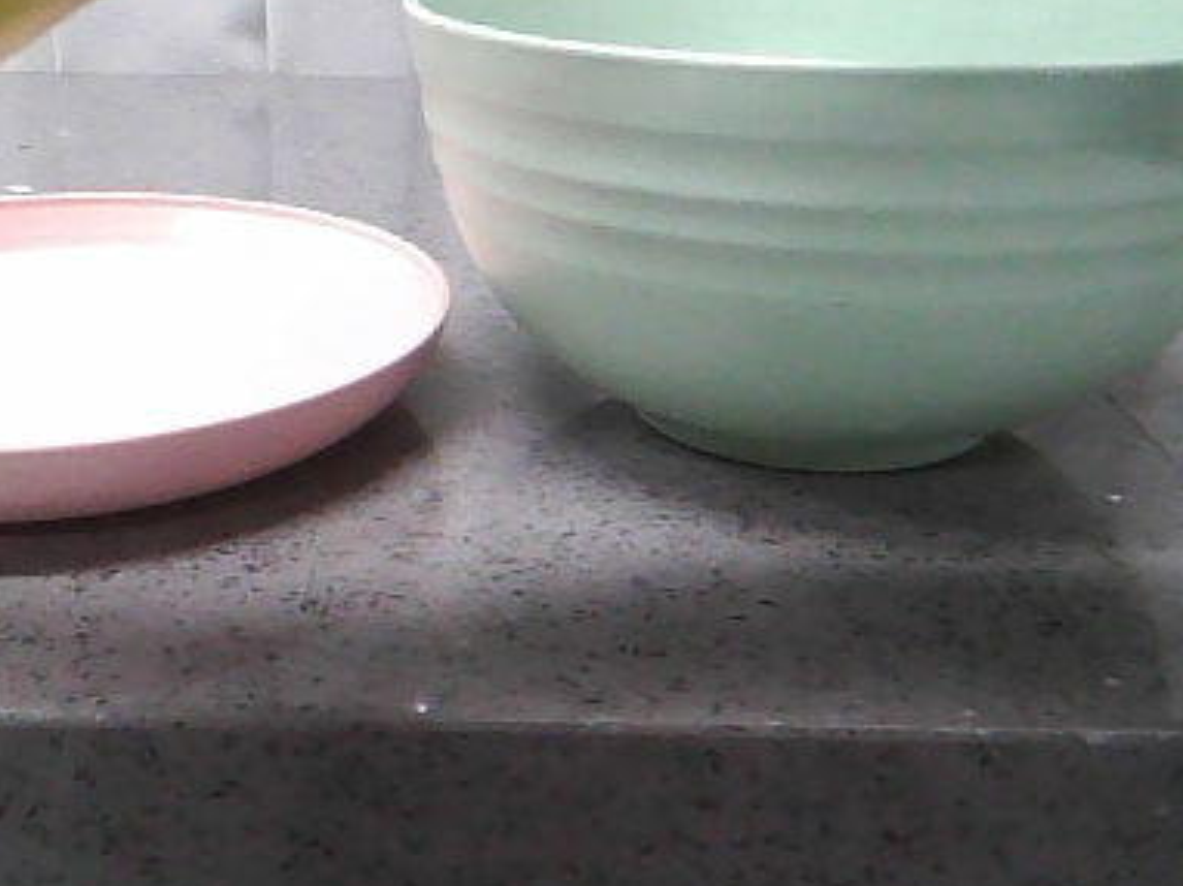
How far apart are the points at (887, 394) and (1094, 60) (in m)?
0.163
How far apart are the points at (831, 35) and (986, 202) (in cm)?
18.9
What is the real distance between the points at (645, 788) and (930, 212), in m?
0.111
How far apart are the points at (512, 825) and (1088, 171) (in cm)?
15.0
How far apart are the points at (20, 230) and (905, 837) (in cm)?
31.5
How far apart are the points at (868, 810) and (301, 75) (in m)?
0.666
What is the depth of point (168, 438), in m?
0.290
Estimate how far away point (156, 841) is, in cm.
26.1
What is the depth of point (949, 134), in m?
0.256
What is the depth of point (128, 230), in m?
0.458
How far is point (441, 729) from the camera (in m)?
0.252
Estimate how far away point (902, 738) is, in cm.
25.0
